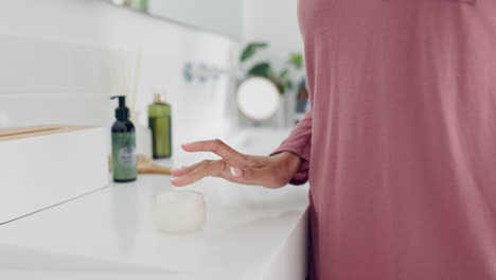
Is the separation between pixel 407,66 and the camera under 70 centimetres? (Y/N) N
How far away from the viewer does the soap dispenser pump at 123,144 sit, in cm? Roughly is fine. About 153 centimetres from the camera.
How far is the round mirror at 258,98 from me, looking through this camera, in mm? Looks like 2693 millimetres.
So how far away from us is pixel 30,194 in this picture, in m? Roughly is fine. Pixel 30,194 sits about 1.25 metres away.
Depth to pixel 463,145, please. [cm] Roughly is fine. Roughly 120 centimetres from the viewpoint.
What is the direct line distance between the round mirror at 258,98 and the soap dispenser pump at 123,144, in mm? It's about 1214 millimetres.
